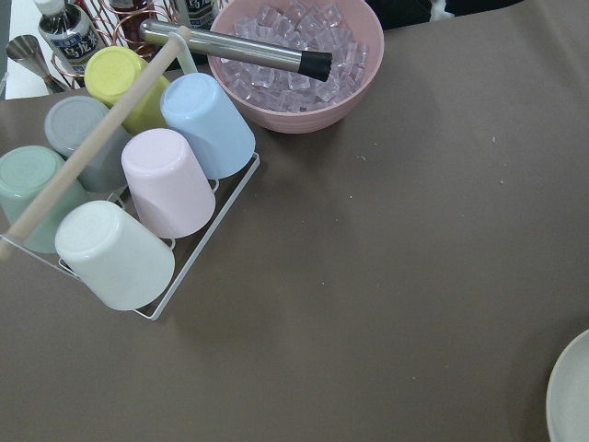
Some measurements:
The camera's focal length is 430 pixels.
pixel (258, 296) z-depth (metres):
0.475
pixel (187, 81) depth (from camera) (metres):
0.385
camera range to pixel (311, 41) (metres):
0.534
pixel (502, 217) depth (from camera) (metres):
0.497
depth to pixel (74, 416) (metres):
0.436
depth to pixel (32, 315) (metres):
0.476
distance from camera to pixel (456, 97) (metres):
0.558
